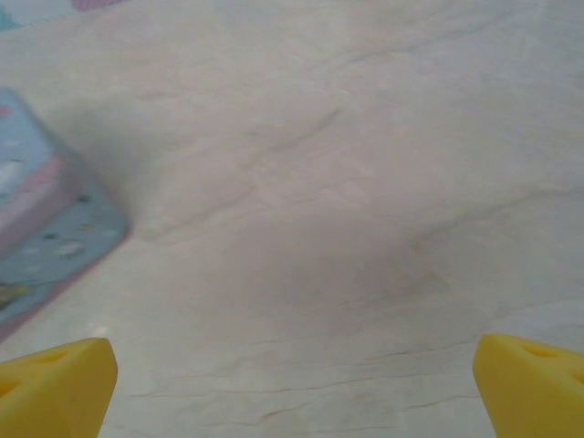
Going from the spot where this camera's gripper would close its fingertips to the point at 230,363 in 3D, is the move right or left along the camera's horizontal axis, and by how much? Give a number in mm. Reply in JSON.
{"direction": "left", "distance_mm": 35}

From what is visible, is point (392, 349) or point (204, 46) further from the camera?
point (204, 46)

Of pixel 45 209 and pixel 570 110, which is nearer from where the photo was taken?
pixel 45 209

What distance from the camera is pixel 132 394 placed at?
211 mm

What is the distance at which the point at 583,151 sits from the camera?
0.758 ft

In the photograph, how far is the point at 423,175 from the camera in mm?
244

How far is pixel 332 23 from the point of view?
0.340 metres

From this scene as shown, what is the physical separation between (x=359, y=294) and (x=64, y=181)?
186 mm

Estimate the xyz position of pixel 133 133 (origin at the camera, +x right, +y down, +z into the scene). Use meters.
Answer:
(-0.138, -0.077, 0.319)

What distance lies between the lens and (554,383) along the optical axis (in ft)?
0.218

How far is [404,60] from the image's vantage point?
29.9 centimetres

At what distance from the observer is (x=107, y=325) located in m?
0.235

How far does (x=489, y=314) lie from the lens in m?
0.196

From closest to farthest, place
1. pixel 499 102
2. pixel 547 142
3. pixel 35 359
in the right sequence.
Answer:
pixel 35 359, pixel 547 142, pixel 499 102

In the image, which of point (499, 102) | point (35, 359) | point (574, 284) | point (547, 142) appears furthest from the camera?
point (499, 102)

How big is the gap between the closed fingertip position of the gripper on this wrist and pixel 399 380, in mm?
123

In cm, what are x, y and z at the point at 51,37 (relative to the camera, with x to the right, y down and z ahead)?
(-28.4, -21.9, 42.6)

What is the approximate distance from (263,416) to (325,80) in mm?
256

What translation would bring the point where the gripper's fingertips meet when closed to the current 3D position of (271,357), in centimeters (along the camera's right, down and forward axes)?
(-1.1, 4.4, 11.4)

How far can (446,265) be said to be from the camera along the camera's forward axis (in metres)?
0.213

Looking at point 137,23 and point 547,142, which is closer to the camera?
point 547,142

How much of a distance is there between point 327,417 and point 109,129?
0.981ft

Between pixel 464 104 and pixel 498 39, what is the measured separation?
0.256 ft

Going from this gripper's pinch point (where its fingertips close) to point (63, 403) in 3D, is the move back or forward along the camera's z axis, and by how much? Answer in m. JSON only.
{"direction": "back", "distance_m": 0.018}

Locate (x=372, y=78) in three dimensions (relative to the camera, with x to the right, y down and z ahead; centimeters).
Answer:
(7.1, -11.7, 29.6)

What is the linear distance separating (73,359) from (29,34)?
0.522m
